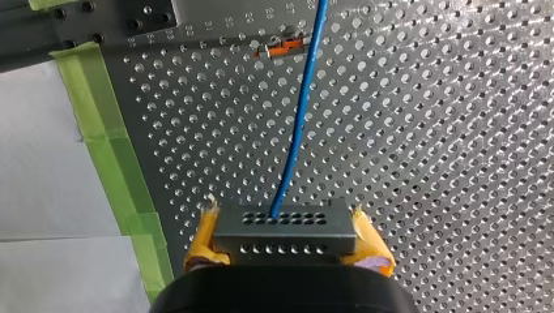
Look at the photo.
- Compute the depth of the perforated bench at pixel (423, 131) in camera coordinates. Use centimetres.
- Approx. 40.6 cm
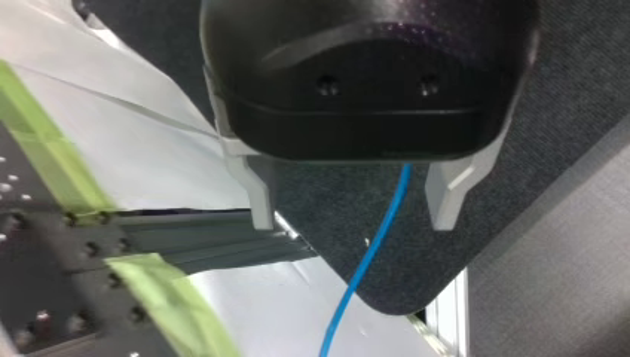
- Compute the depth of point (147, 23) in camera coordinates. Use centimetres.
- Approx. 79.6 cm
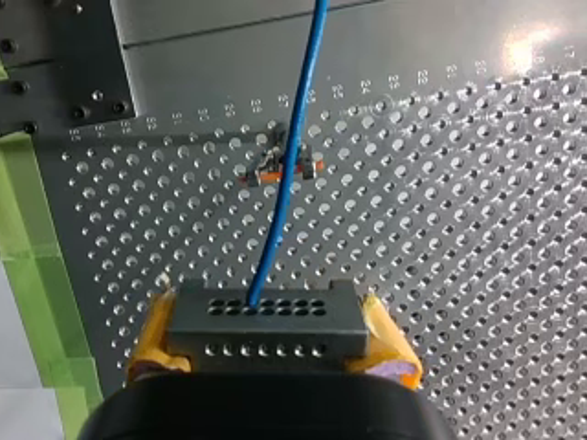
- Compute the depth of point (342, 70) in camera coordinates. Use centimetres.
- Approx. 40.2 cm
